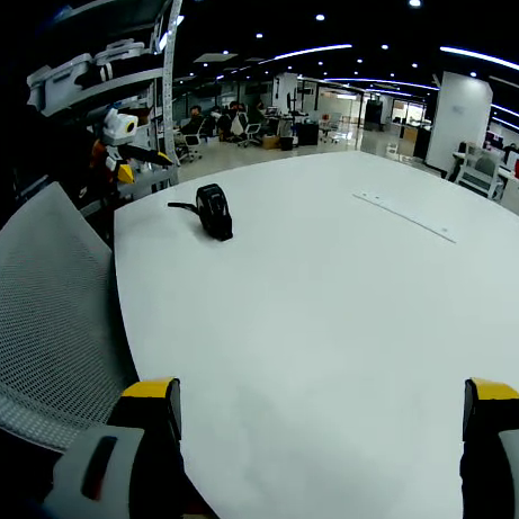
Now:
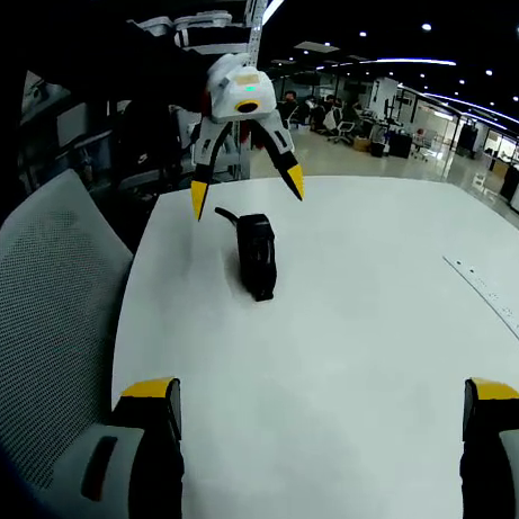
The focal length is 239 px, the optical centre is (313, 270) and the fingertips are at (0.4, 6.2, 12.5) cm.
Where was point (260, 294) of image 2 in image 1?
[223, 235]
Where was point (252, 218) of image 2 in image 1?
[208, 188]
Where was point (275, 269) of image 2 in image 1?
[230, 217]
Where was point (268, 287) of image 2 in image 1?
[228, 230]
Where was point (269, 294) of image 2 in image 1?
[230, 234]
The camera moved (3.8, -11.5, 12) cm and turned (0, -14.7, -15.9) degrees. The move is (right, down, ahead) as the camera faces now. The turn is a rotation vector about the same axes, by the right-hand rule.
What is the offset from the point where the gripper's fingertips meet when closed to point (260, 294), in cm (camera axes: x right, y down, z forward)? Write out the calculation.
Same point in image 1: (223, 235)
Lens distortion: small
With the camera's turn undone = (223, 235) rotated by (0, 14.7, 15.9) degrees = (299, 223)
Parallax in y = 223 − 294 = -71 px
Pixels from centre = 223 − 270 = -47 px
Depth = (focal length × move down − pixels from centre × move ahead) ÷ parallax = (239 × (-11.5) − (-47) × 12) ÷ (-71) = (-2748.5 − (-564)) ÷ (-71) = -2184.5 ÷ (-71) = 30.8 cm
Right of the camera = (x − centre x) × depth ÷ focal length = (260 − 313) × 30.8 ÷ 239 = -6.8 cm
Down from the camera = (y − centre y) × depth ÷ focal length = (294 − 270) × 30.8 ÷ 239 = 3.1 cm
From the fingertips = (right, down, depth) − fingertips = (-6.8, 3.1, 30.8) − (0.4, 6.2, 12.5) = (-7.2, -3.1, 18.3) cm
Between the fingers? no
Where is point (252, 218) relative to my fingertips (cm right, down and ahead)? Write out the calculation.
Same point in image 1: (208, 188)
Lens distortion: too large to triangulate
Depth ≈ 30.0 cm
Right of the camera ≈ -7.9 cm
Down from the camera ≈ -6.7 cm
From the fingertips = (right, down, depth) − fingertips = (-7.9, -6.7, 30.0) − (0.4, 6.2, 12.5) = (-8.3, -12.9, 17.5) cm
Between the fingers? no
